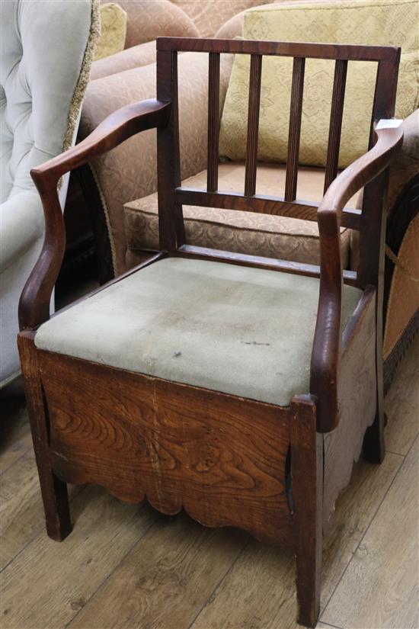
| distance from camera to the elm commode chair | 1.8 m |
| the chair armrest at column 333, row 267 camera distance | 1.7 m |
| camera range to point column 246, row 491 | 1.8 m |
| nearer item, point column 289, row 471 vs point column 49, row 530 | point column 289, row 471 |
